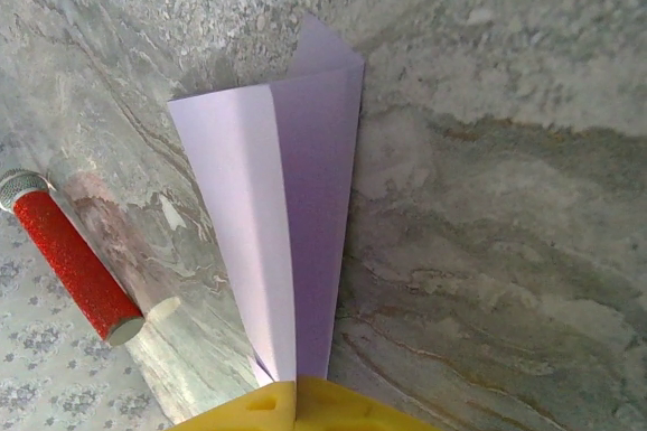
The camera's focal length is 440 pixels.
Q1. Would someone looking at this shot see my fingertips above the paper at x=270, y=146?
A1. no

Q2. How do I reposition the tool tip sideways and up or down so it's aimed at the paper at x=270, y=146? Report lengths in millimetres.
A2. left 5 mm, up 49 mm

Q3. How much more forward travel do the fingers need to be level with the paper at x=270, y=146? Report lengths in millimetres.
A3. 24 mm

